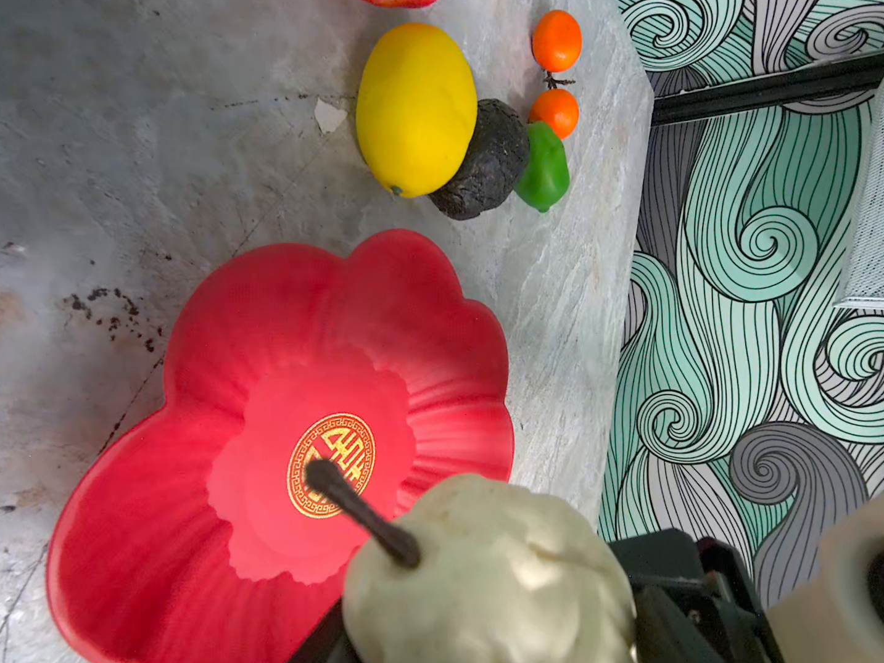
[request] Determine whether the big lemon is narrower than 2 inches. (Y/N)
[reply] N
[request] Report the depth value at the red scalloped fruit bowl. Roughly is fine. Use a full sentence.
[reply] The estimated depth of the red scalloped fruit bowl from the camera is 10 inches.
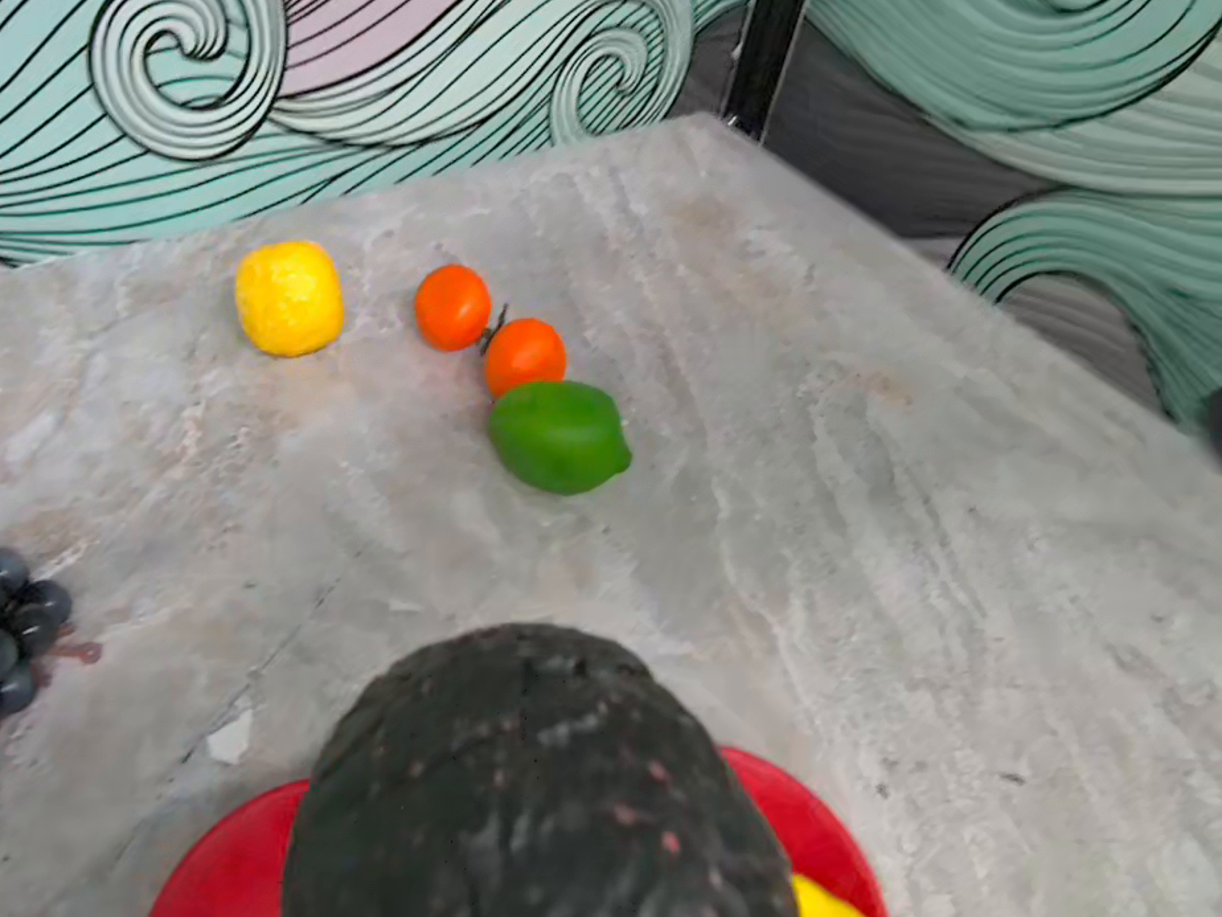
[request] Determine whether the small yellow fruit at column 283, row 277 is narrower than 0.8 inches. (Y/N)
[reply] N
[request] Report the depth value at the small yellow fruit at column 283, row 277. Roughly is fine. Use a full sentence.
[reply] The estimated depth of the small yellow fruit at column 283, row 277 from the camera is 17 inches.
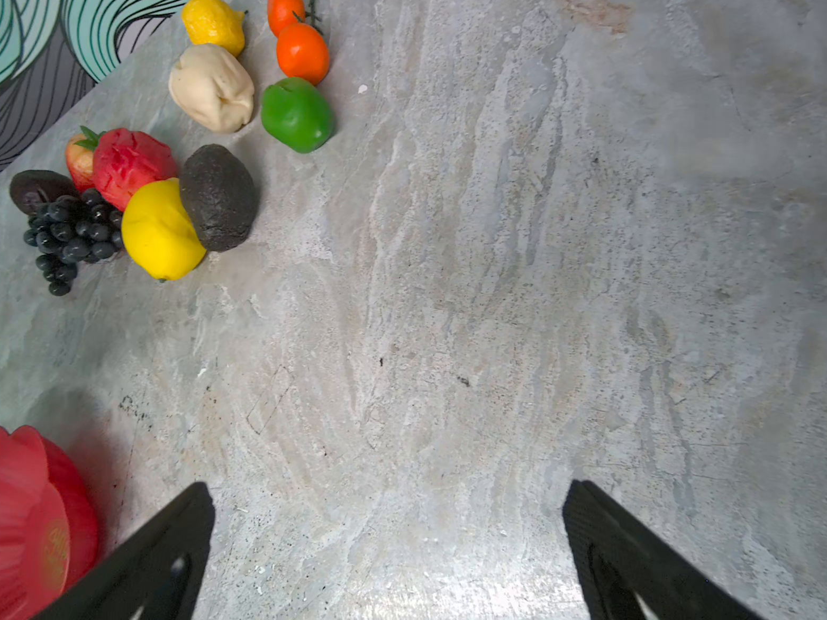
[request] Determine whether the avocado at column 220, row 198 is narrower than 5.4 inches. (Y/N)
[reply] Y
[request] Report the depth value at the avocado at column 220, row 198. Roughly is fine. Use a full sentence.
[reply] The estimated depth of the avocado at column 220, row 198 from the camera is 11 inches.
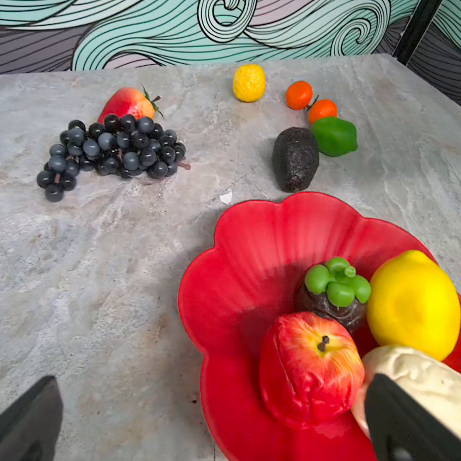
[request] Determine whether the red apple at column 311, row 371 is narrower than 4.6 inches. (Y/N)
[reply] Y
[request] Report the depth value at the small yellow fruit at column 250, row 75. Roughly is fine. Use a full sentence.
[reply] The estimated depth of the small yellow fruit at column 250, row 75 from the camera is 20 inches.
